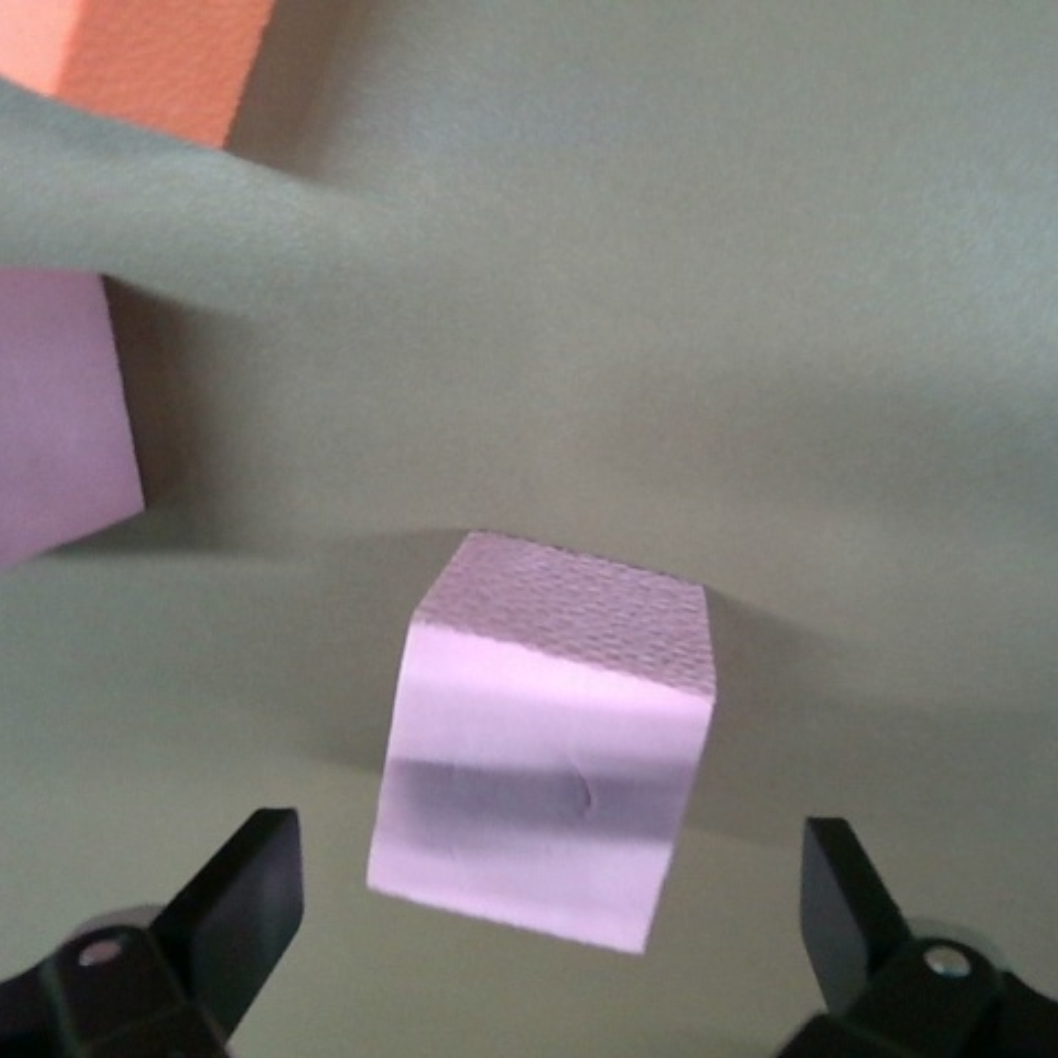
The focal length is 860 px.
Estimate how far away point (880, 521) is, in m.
0.209
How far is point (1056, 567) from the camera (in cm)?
21.0
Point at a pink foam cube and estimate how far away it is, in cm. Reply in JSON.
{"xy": [547, 768], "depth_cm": 16.3}
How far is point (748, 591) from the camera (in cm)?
21.6
